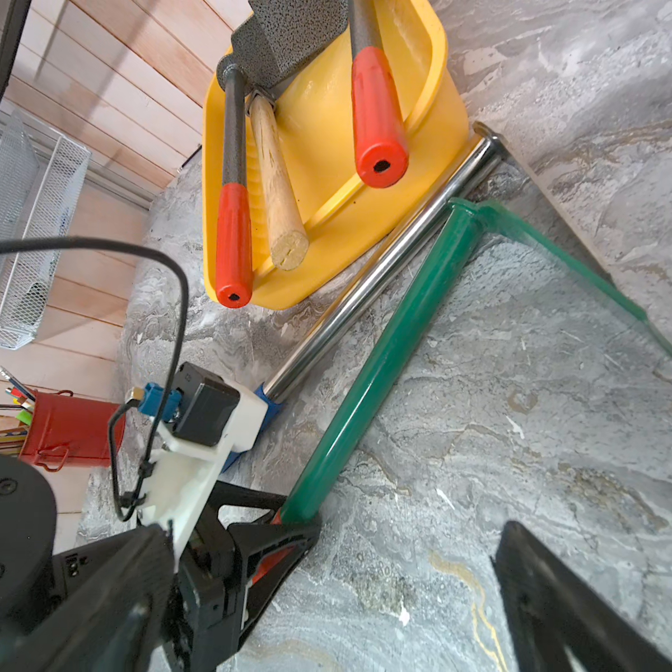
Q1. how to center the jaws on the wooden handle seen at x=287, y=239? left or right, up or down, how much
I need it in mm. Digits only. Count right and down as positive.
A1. (-31, -33)

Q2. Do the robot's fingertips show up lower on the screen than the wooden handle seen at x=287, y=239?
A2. yes

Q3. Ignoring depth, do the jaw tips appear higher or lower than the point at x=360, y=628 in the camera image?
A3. higher

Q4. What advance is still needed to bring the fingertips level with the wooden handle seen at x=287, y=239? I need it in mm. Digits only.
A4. 162

